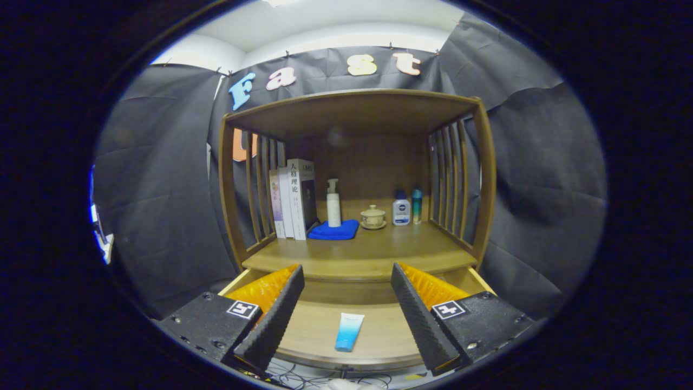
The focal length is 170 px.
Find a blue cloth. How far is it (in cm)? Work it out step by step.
Pixel: (323, 232)
Edge pixels: (309, 232), (357, 229)
Size in pixels = sqrt((357 - 309)^2 + (232 - 229)^2) = 48 px
Actual size ≈ 15.0 cm
Distance from the camera = focal length * actual size / size in pixels = 170 * 15.0 / 48 = 53.1 cm
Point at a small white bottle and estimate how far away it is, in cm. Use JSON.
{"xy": [400, 205], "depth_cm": 59.0}
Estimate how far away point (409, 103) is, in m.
0.298
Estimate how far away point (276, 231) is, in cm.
51.4
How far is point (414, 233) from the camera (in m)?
0.519
